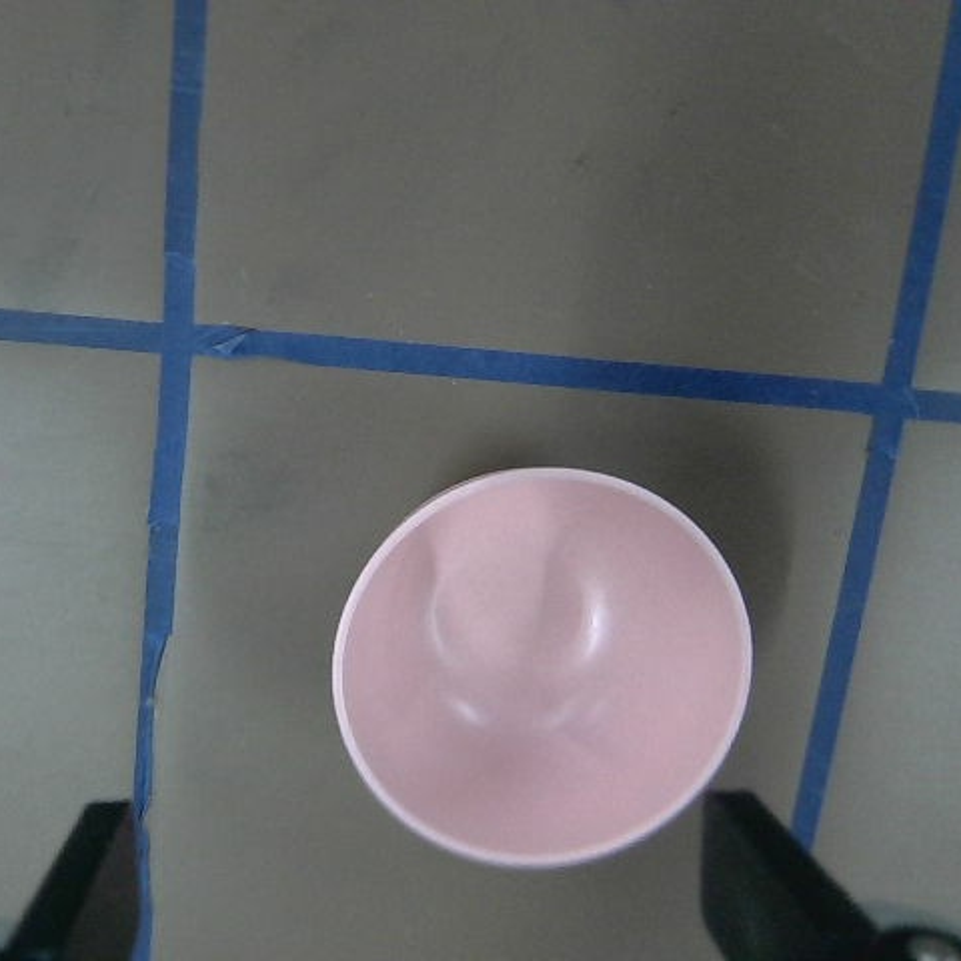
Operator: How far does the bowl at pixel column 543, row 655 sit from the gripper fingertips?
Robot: 16.9 cm
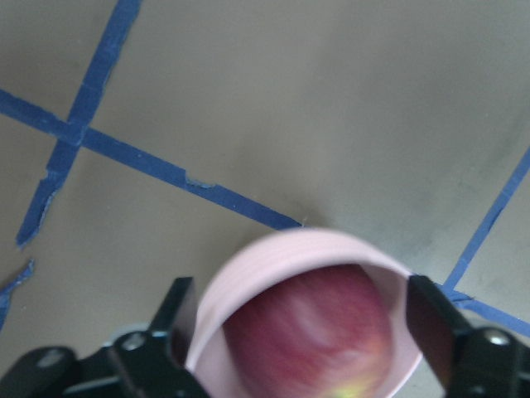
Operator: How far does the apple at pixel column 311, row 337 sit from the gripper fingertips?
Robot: 2.5 cm
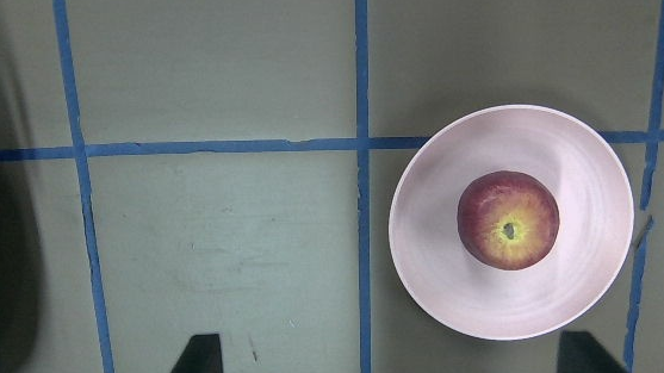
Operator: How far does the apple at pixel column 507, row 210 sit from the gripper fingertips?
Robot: 27.1 cm
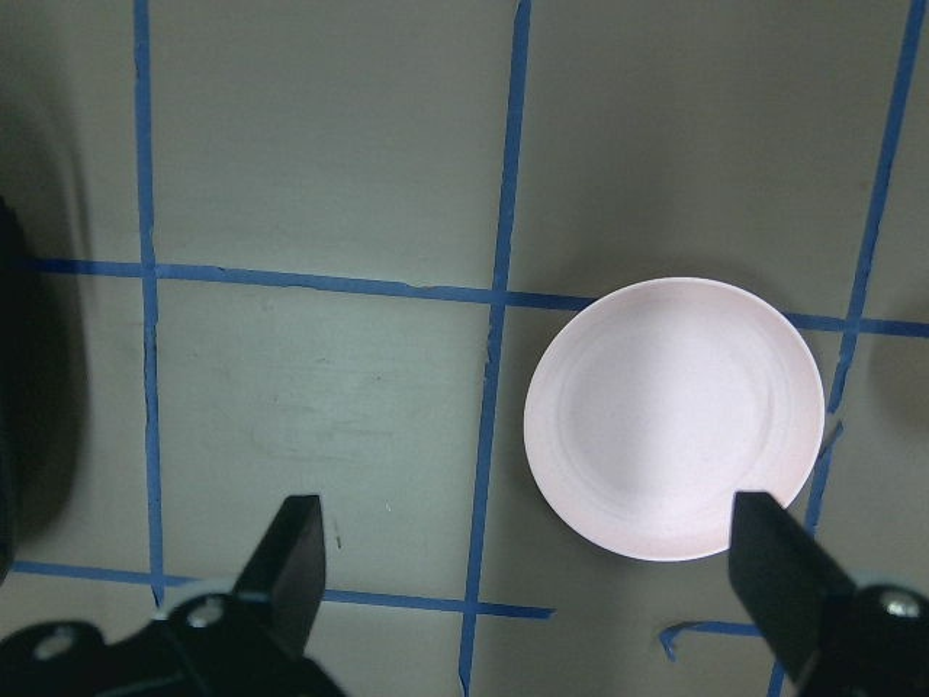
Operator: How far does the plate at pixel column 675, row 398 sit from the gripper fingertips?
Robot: 33.7 cm
